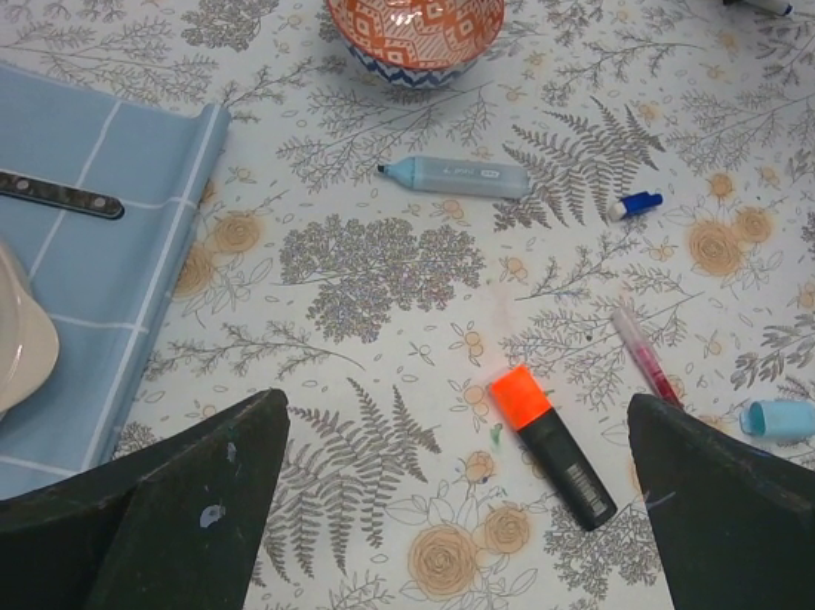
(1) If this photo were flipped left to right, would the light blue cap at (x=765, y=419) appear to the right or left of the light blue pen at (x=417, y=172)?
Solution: Left.
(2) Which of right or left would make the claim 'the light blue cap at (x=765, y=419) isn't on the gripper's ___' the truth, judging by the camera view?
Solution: Left.
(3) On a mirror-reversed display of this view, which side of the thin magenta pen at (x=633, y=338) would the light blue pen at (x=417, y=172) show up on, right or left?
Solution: Right.
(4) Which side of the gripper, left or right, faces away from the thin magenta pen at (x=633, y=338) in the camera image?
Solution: Left.
